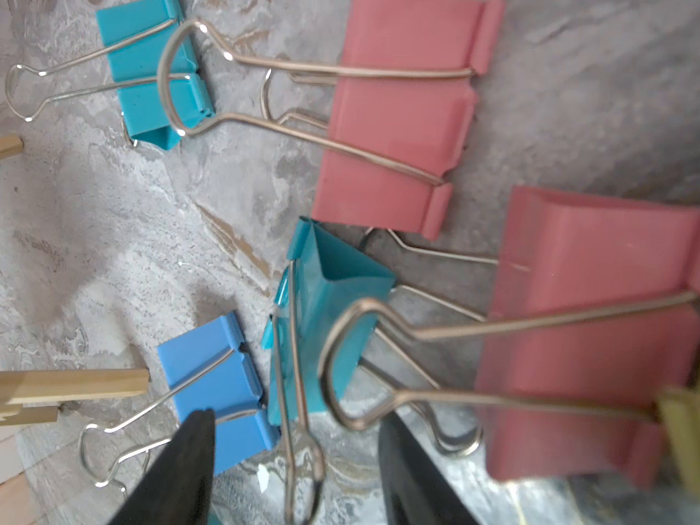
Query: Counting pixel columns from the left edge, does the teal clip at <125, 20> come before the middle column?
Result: yes
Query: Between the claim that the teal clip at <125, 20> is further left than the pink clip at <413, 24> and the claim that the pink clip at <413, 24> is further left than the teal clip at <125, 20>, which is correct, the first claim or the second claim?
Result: the first claim
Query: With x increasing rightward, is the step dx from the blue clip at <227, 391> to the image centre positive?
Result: yes
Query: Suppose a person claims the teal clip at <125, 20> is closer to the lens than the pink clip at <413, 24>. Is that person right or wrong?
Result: wrong
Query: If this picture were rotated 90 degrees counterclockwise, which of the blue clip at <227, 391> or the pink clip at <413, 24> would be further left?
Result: the pink clip
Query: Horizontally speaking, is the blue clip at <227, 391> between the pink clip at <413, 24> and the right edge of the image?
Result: no
